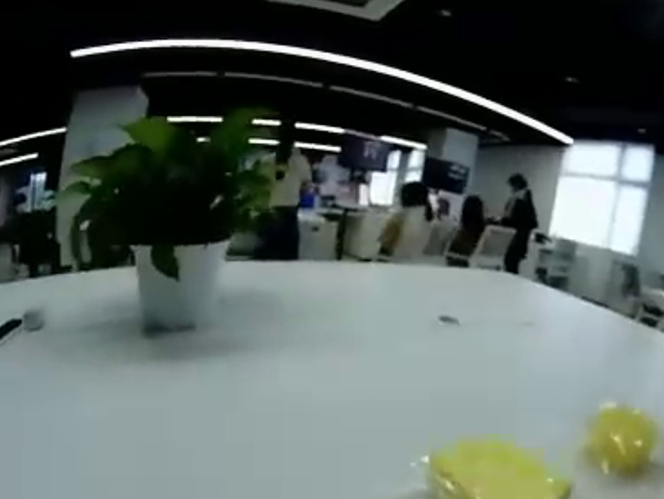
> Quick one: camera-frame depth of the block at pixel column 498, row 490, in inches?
I'd say 7.3 in.
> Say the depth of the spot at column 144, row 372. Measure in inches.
Close to 16.1 in.
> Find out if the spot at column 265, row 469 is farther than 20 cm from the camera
yes
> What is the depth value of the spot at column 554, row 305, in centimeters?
Depth: 90.0 cm.
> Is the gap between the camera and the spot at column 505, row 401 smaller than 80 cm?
yes
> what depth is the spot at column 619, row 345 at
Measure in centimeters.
Approximately 61.0 cm.
